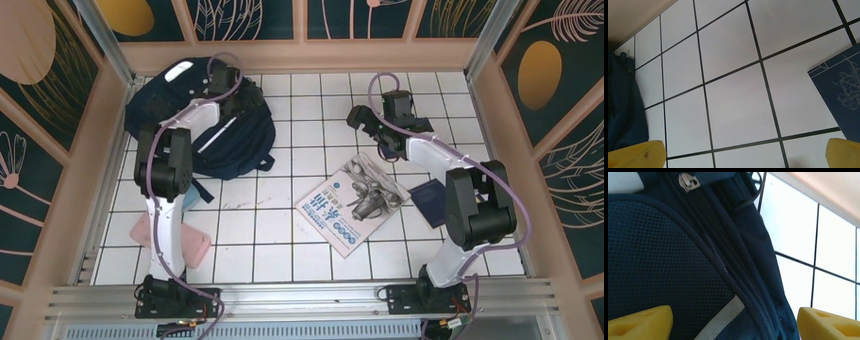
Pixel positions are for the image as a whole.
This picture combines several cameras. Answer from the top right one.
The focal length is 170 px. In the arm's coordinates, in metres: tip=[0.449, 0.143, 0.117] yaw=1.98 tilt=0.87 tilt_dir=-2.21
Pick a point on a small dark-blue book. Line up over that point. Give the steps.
Small dark-blue book: at (853, 98)
Going straight down, the gripper lands at: (793, 138)
Error right in the image ≈ 0.060 m
Error up in the image ≈ 0.036 m
Image right, in the arm's axes = (cos(yaw), sin(yaw)) = (cos(1.98), sin(1.98)) = (-0.398, 0.917)
Image up, in the arm's axes = (-sin(yaw), cos(yaw)) = (-0.917, -0.398)
Move = error right × image right + error up × image up = 0.060 × (-0.398, 0.917) + 0.036 × (-0.917, -0.398) = (-0.057, 0.041) m
Target = tip + move = (0.449, 0.143) + (-0.057, 0.041) = (0.392, 0.184) m
Length of the move = √((-0.057)² + 0.041²) = 0.070 m
Lined up to begin with (within 0.02 m)? 0.070 ≥ 0.02, so no
